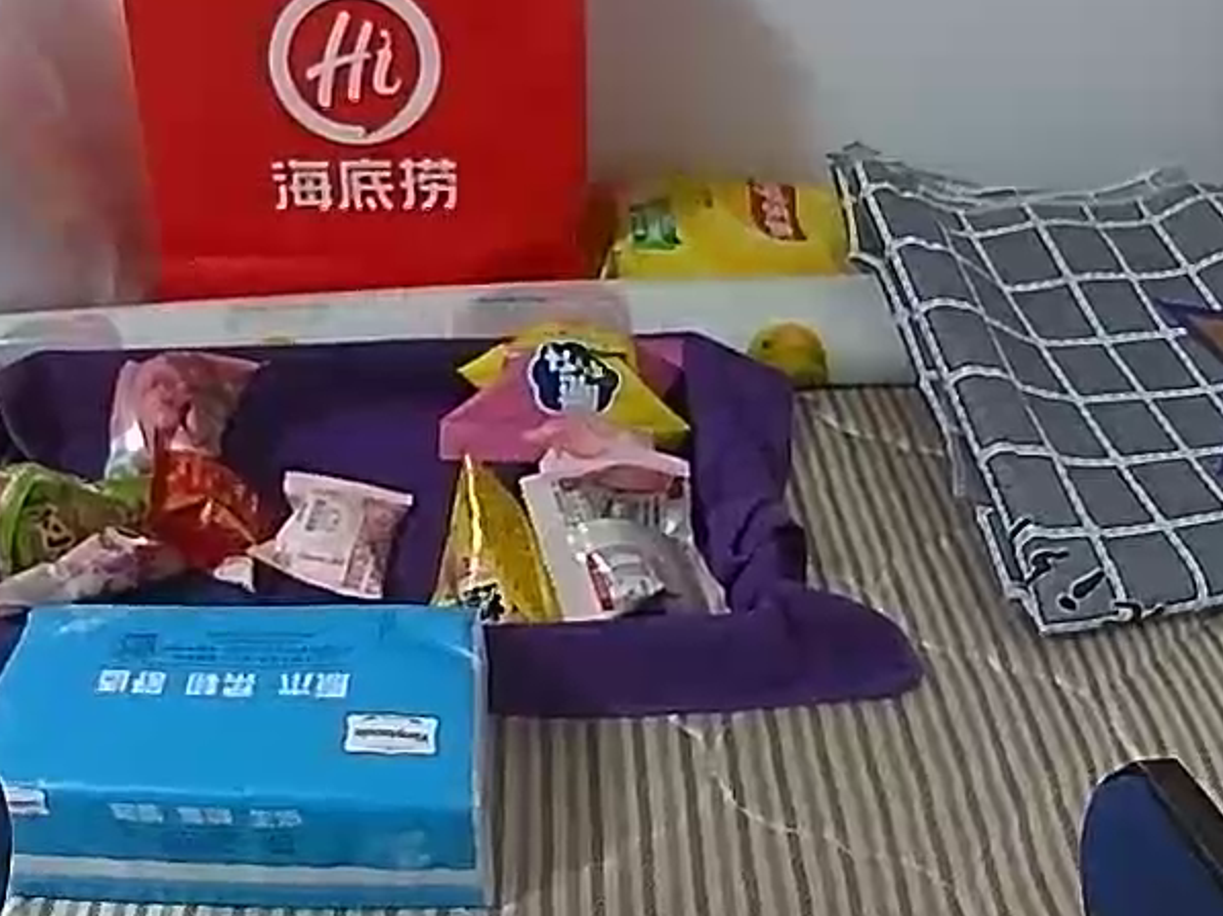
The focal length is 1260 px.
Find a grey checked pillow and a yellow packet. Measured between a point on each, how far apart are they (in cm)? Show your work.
Grey checked pillow: pixel (1164, 398), depth ≈ 54.5 cm
Yellow packet: pixel (494, 574), depth ≈ 43.9 cm
Gap across the image ≈ 31.4 cm
Depth gap = 54.5 − 43.9 = 10.6 cm
Total distance = √(gap across the image² + depth gap²) = √(31.4² + 10.6²) = 33.1 cm
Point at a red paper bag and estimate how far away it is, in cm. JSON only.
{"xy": [357, 9], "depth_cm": 57.1}
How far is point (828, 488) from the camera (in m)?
0.549
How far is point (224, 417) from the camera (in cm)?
55.0
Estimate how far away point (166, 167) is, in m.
0.618
